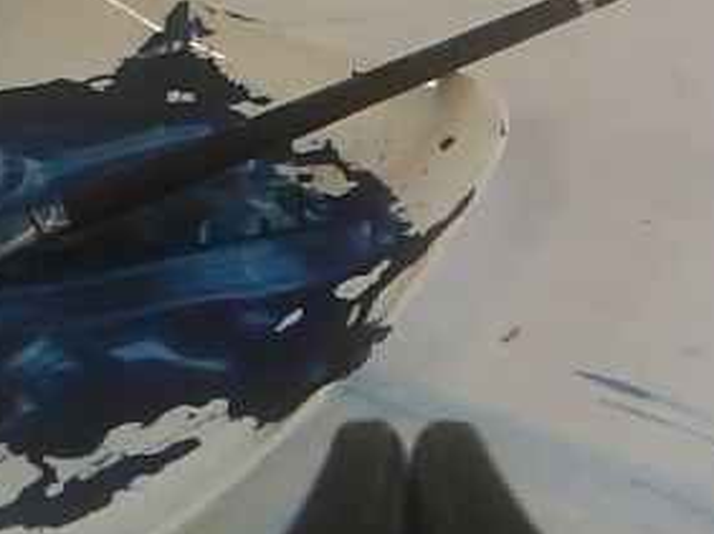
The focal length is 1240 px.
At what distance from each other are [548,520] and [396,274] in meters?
0.093

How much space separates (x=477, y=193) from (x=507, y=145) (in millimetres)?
56

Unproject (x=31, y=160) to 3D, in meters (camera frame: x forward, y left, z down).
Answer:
(0.420, 0.109, -0.036)

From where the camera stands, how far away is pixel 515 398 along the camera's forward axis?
331 mm

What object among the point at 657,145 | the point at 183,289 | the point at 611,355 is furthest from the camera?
the point at 657,145

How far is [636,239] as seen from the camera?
0.379m

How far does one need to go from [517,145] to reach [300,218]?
0.082m

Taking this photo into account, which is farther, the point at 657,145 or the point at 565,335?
the point at 657,145

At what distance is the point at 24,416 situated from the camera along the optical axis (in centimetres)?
32.9

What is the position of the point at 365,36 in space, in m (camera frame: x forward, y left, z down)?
(0.481, -0.003, -0.090)

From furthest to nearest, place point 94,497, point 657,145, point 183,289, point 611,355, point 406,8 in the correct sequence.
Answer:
1. point 406,8
2. point 657,145
3. point 183,289
4. point 611,355
5. point 94,497

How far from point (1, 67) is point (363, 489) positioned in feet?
1.287

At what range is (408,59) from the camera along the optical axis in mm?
404

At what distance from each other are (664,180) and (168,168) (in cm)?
15.8

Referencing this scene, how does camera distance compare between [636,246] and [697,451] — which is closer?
[697,451]

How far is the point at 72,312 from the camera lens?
0.360m

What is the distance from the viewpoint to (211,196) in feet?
1.317

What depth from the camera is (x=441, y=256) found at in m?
0.379

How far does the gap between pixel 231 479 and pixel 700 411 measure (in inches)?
4.80

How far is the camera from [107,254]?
0.381 metres

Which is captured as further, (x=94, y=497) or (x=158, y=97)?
(x=158, y=97)

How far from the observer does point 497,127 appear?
0.388 metres

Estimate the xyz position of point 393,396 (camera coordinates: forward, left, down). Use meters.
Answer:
(0.335, -0.010, 0.034)
